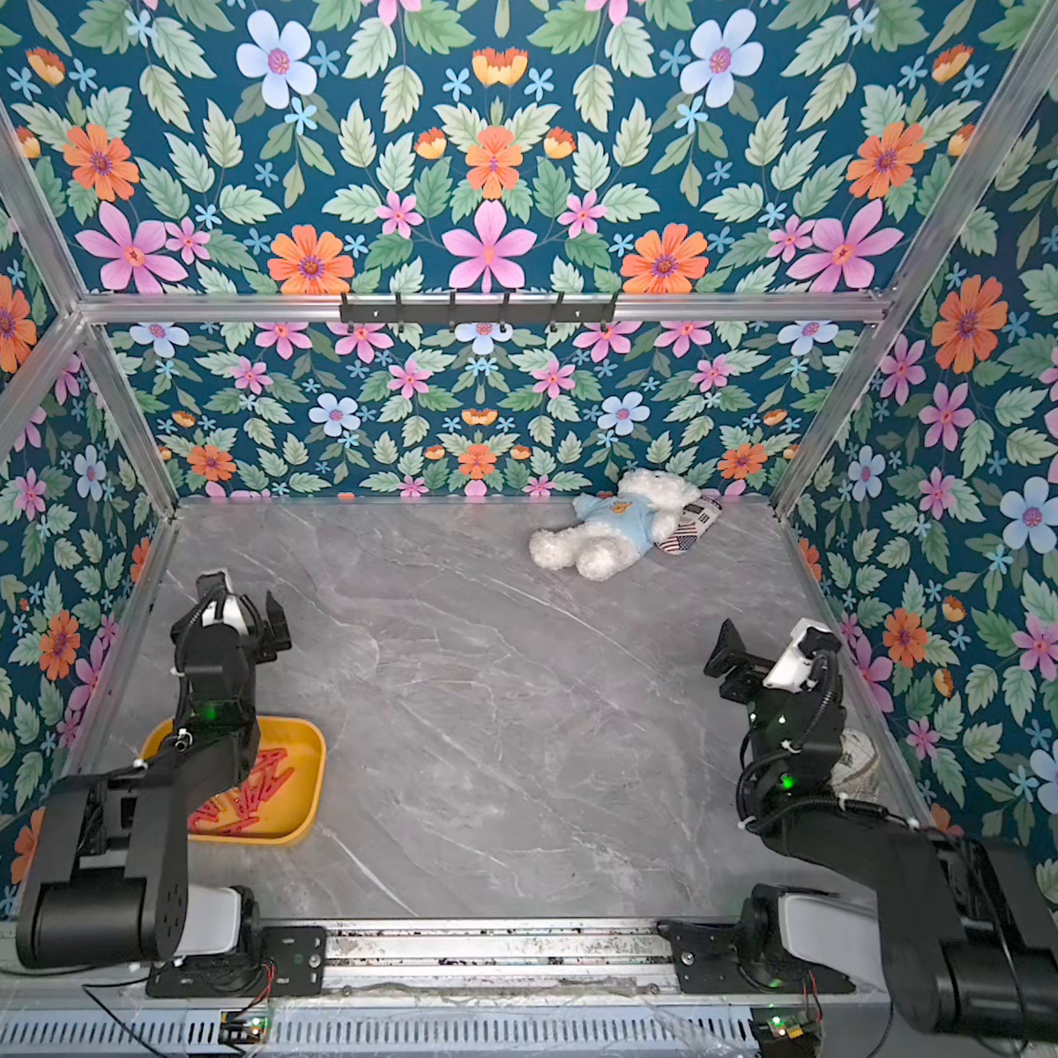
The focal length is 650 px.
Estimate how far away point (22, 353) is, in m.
0.858
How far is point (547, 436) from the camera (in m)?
1.159
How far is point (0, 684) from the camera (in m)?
0.831
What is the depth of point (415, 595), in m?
1.092
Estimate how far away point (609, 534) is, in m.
1.083
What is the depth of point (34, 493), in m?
0.893
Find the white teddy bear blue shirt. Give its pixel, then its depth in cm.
(607, 534), 108.4 cm
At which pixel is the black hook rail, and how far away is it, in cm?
(357, 310), 93.4 cm
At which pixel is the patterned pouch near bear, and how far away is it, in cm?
(696, 516), 115.9 cm
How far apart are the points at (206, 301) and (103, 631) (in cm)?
55.4
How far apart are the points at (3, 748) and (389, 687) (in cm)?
51.3
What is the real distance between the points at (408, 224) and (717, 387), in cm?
57.2
